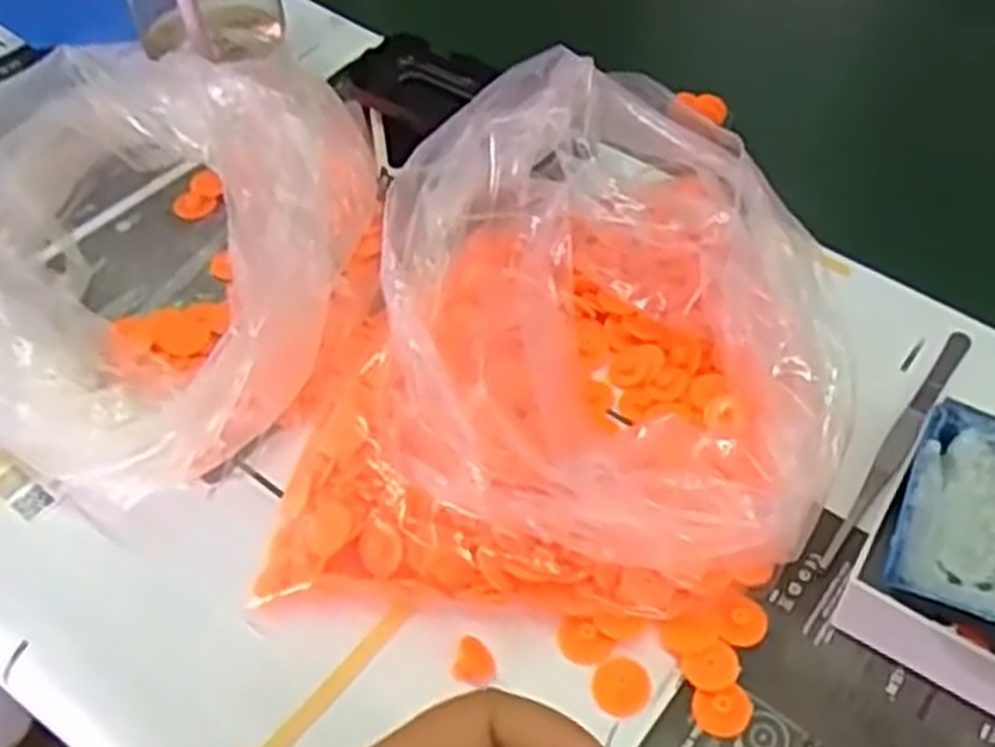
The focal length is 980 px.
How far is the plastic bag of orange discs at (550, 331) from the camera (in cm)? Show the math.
Edges: (301, 454), (844, 450)
True size across the line of sight ~ 23.9 cm
Apparent size = sqrt((844 - 301)**2 + (454 - 450)**2) = 543 px
Depth = focal length * true size / apparent size = 980 * 23.9 / 543 = 43.1 cm
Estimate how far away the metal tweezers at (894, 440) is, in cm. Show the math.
Edges: (962, 332), (823, 573)
True size across the line of sight ~ 12.7 cm
Apparent size = sqrt((962 - 823)**2 + (573 - 332)**2) = 278 px
Depth = focal length * true size / apparent size = 980 * 12.7 / 278 = 44.8 cm
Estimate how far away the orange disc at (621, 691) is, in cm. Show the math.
Edges: (621, 656), (621, 718)
True size across the line of sight ~ 2.4 cm
Apparent size = 718 - 656 = 62 px
Depth = focal length * true size / apparent size = 980 * 2.4 / 62 = 37.9 cm
